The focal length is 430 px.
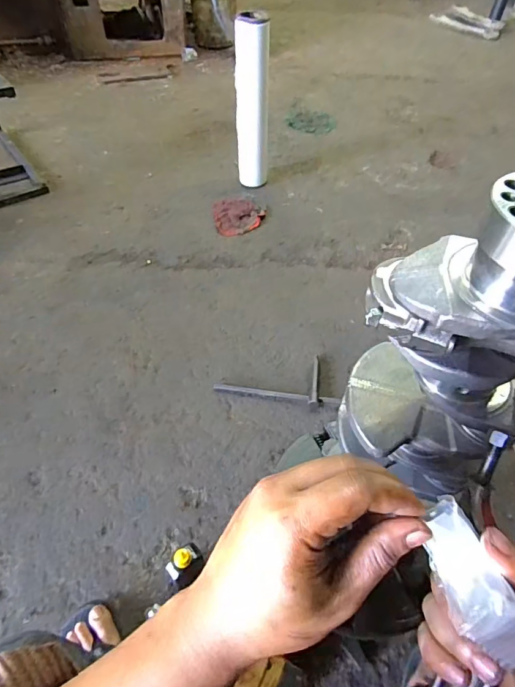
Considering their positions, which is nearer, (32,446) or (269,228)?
(32,446)

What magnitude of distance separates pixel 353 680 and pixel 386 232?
3.955 ft

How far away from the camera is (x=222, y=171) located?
1.62 metres

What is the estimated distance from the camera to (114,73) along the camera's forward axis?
224.6cm

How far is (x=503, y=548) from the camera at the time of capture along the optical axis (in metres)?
0.22

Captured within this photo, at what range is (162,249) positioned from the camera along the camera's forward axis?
1.34 metres

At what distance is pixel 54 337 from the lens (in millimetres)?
1084

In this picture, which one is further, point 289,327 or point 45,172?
point 45,172

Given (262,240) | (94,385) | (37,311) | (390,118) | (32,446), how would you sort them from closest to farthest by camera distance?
(32,446) < (94,385) < (37,311) < (262,240) < (390,118)

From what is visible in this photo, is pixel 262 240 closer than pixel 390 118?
Yes

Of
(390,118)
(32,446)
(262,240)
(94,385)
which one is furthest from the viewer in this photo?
(390,118)

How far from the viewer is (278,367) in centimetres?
106.7

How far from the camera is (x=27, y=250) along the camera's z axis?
1.32 metres

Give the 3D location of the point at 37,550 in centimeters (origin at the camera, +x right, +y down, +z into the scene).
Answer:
(-40.2, 37.7, 78.8)

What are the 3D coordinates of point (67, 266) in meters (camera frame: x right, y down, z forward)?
(-0.553, -0.224, 1.258)

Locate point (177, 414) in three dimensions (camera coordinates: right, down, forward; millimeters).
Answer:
(-184, 164, 985)

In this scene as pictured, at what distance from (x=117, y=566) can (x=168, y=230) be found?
98.8cm

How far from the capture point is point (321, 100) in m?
2.01

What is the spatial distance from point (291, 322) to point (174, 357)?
1.074ft

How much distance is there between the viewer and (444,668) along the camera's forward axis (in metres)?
0.25

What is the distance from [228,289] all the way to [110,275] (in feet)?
1.12

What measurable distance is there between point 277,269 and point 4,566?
3.137 feet

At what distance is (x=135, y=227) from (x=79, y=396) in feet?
2.11
